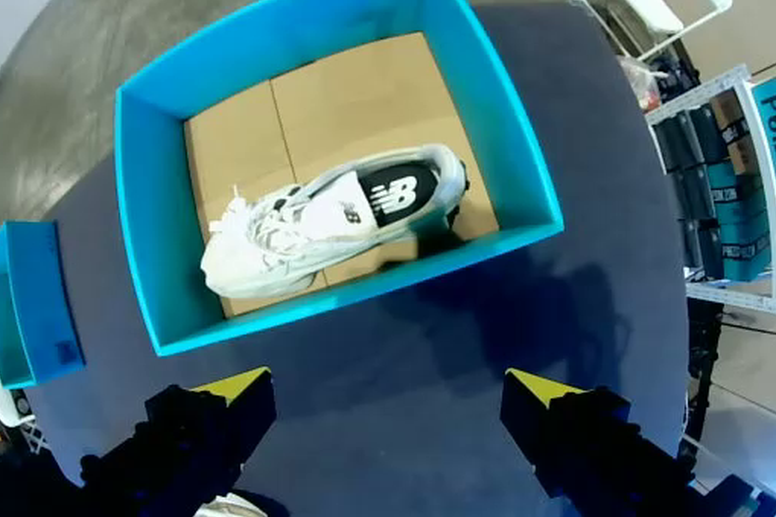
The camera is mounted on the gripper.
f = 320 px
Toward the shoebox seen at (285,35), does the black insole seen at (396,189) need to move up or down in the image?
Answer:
Up
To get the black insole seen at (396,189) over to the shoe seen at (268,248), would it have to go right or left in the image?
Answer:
Left
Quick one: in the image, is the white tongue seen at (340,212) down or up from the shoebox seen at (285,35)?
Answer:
Down
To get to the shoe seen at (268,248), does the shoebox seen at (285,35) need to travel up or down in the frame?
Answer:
Down
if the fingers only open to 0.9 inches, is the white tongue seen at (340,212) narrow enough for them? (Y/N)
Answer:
N
